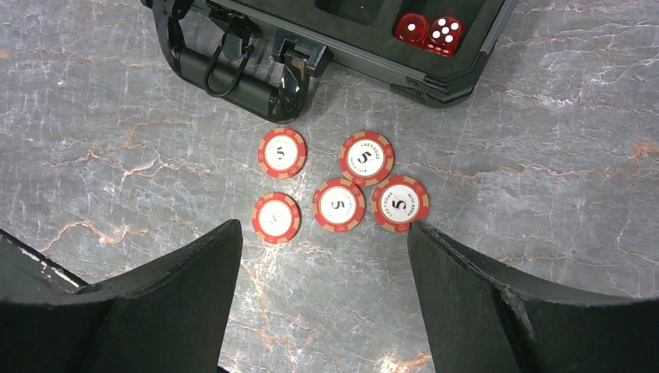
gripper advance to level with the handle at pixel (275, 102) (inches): 4.7
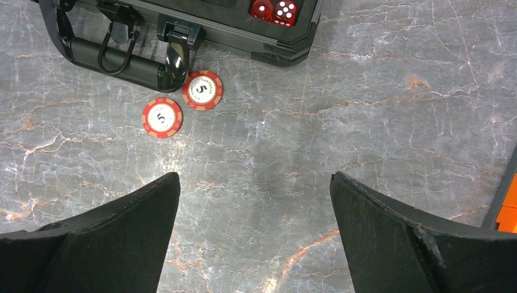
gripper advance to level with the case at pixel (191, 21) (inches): 5.1
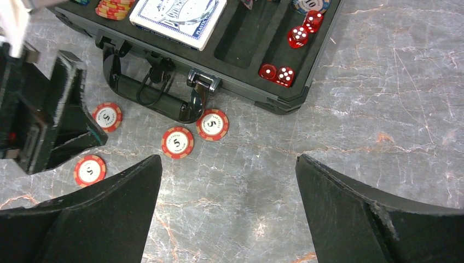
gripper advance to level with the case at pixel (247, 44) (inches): 6.9
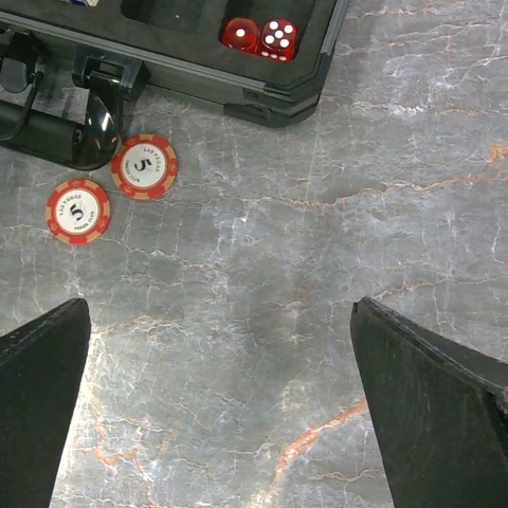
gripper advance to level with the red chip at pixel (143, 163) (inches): 5.2
